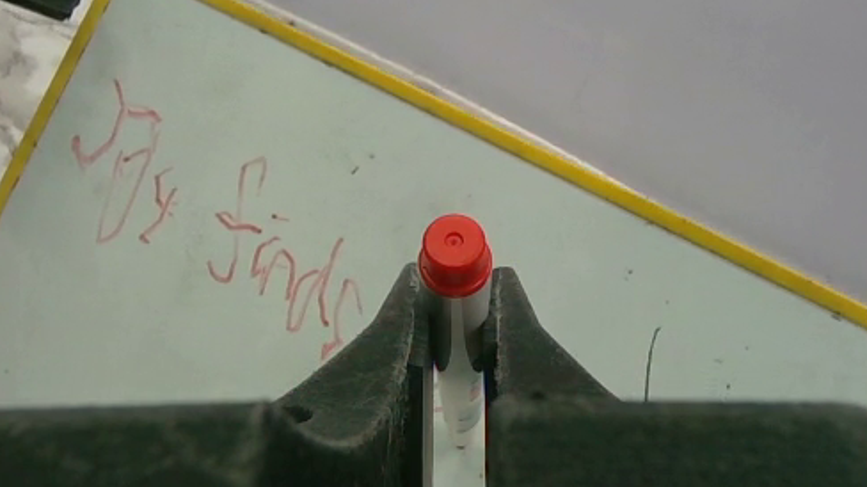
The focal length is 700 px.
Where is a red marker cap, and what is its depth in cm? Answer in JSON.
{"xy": [453, 260], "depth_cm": 9.9}
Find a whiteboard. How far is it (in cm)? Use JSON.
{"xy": [221, 189], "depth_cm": 23.4}
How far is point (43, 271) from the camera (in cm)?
24.1
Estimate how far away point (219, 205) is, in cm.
23.3
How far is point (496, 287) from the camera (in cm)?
12.6
